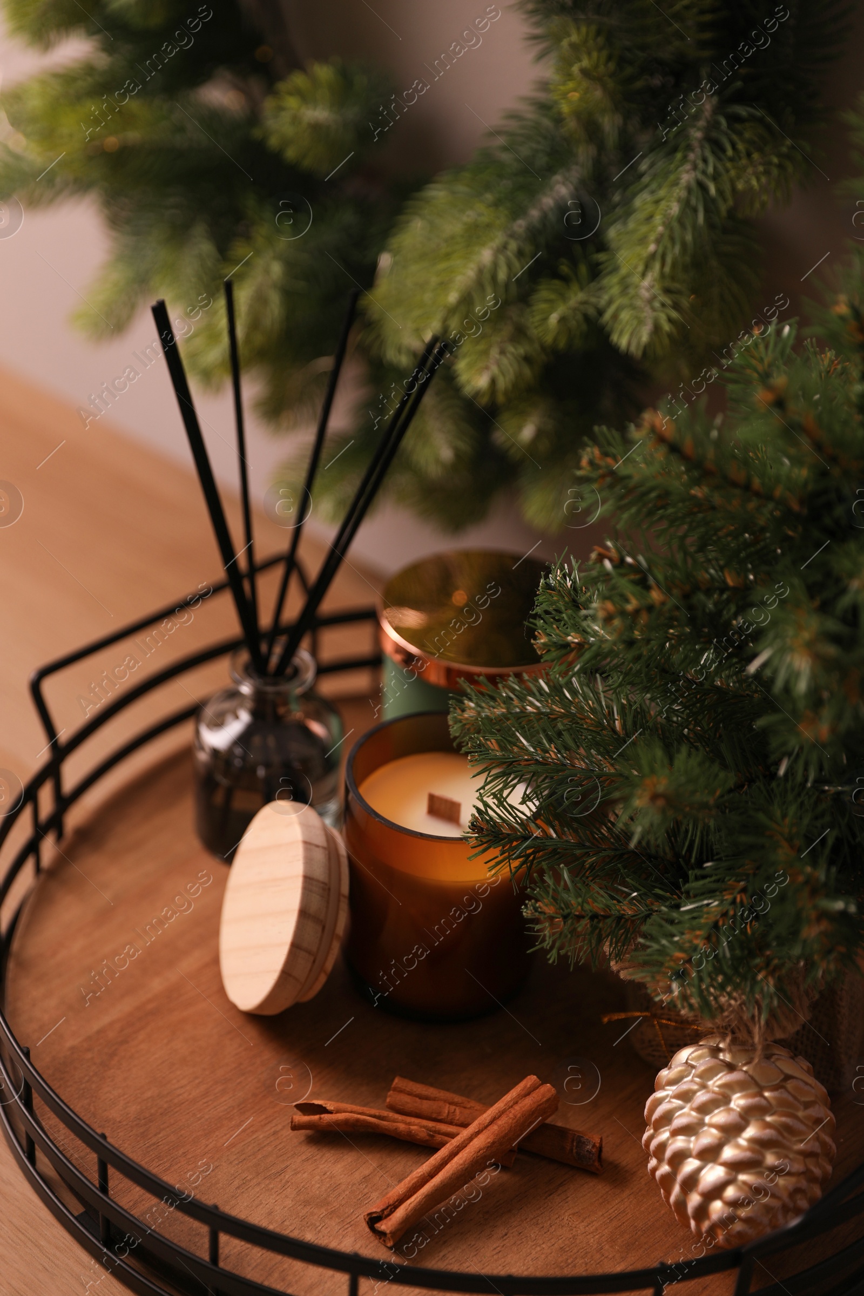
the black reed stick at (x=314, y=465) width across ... 0.4 cm
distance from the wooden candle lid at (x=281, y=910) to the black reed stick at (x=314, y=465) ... 19.6 cm
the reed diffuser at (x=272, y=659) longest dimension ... 26.2 cm
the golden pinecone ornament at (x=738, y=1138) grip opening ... 6.6 cm
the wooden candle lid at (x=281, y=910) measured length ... 8.6 cm
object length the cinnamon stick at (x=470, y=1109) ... 8.6 cm
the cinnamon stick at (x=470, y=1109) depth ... 70.6 cm
